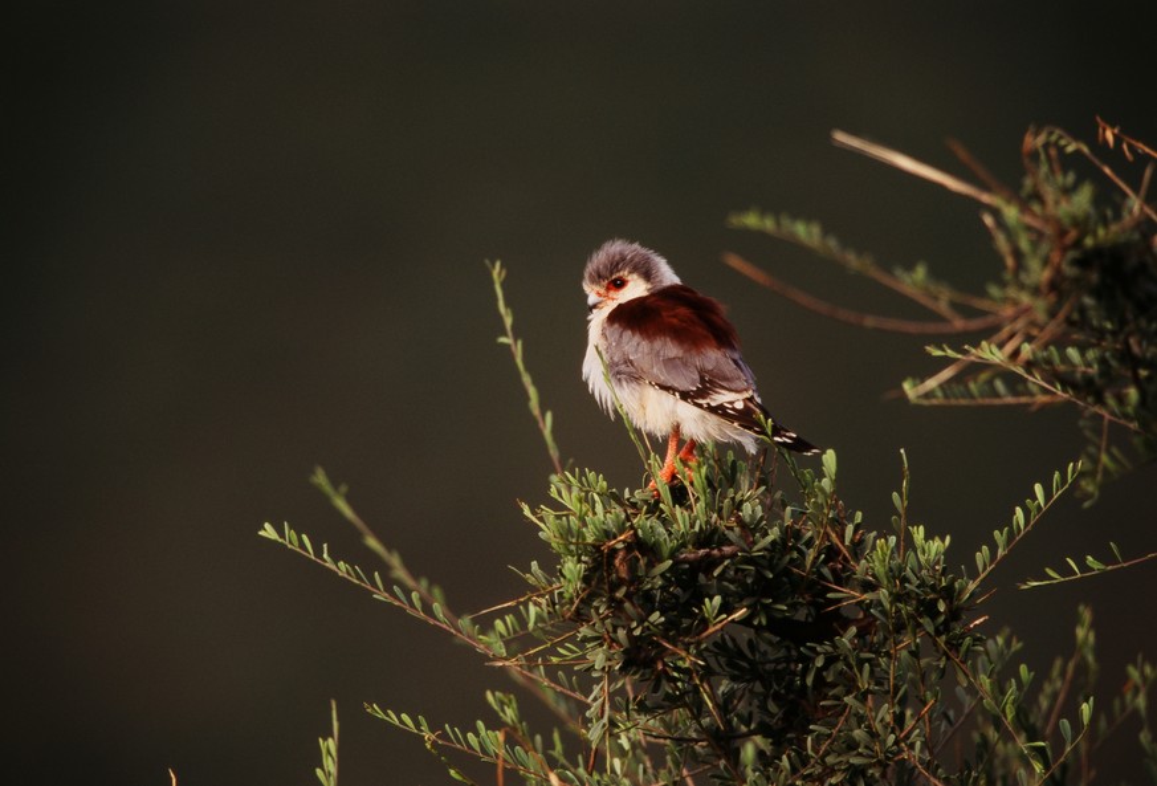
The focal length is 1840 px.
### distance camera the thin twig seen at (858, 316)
~42.4 inches.

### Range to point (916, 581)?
~46.3 inches.

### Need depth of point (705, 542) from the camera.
~48.9 inches.

